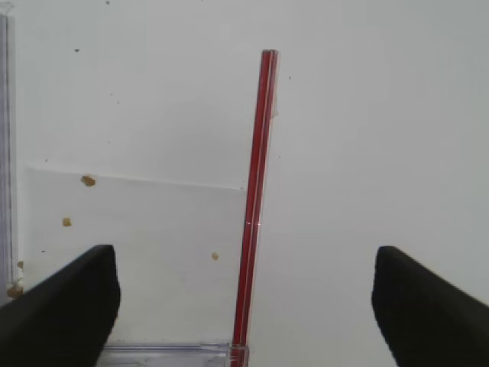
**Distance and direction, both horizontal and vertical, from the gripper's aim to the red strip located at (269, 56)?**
0.6 inches right, 2.1 inches up

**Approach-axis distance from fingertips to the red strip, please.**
approx. 6.2 inches

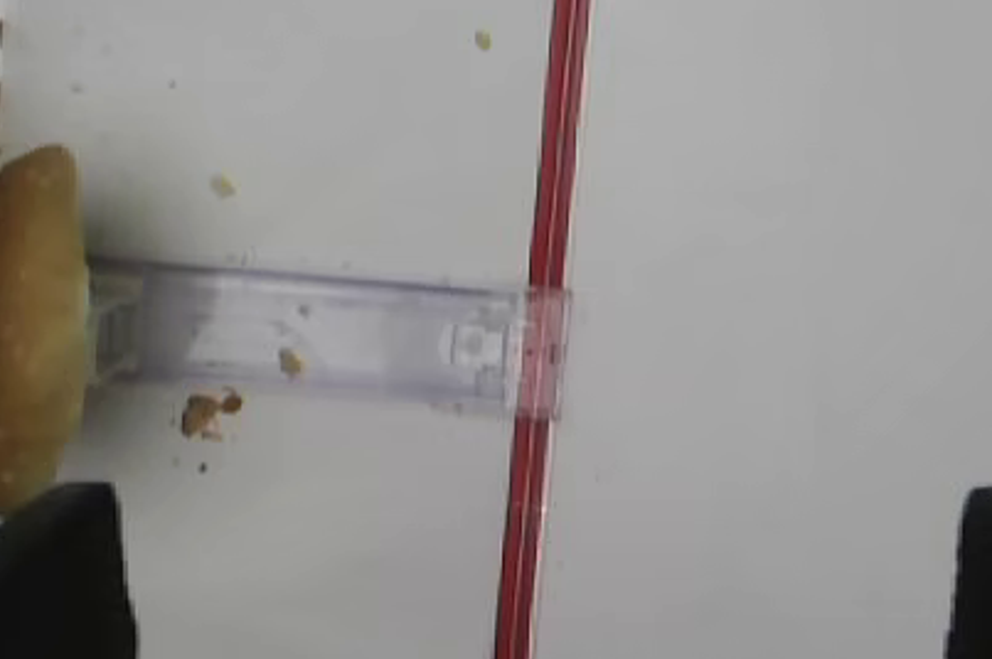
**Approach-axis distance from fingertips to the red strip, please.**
approx. 8.7 inches

